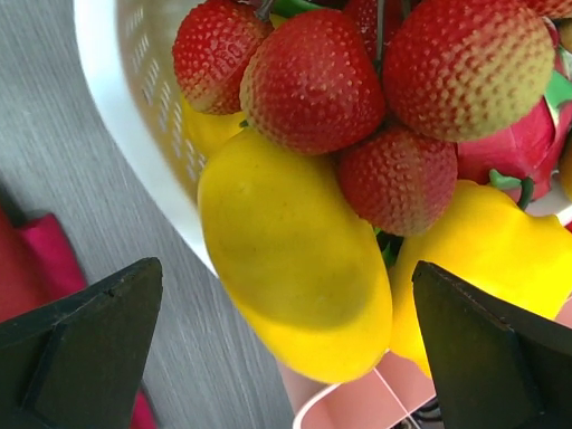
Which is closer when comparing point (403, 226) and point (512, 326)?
point (512, 326)

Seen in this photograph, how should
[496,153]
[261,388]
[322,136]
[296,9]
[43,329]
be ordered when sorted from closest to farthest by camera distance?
[43,329]
[322,136]
[296,9]
[496,153]
[261,388]

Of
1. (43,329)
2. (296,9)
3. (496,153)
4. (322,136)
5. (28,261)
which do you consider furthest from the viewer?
(28,261)

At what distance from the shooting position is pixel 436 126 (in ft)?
0.35

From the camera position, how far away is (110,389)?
0.358 feet

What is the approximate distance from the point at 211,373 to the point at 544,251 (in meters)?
0.25

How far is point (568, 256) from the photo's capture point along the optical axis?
17.6cm

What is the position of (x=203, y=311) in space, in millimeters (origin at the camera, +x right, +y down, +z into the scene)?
(-57, 67, 304)

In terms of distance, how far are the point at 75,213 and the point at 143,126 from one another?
12.1 cm

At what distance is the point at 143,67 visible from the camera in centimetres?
17.0

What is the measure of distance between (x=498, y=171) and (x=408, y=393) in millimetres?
219

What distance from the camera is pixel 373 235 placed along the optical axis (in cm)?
16.3

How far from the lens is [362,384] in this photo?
365mm

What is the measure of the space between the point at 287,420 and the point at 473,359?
0.35 m

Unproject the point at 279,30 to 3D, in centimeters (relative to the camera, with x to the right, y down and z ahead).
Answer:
(-0.2, -4.8, 11.5)

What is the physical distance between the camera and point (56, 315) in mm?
94

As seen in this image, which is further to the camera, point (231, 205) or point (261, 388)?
point (261, 388)

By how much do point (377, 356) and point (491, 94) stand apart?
12.0cm

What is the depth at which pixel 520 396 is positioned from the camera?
7.8 cm

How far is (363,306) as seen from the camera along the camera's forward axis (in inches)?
6.01

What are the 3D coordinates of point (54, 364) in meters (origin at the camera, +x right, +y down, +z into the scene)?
(-0.044, 0.029, 0.084)

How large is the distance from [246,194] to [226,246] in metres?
0.02

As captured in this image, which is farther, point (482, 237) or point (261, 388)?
point (261, 388)
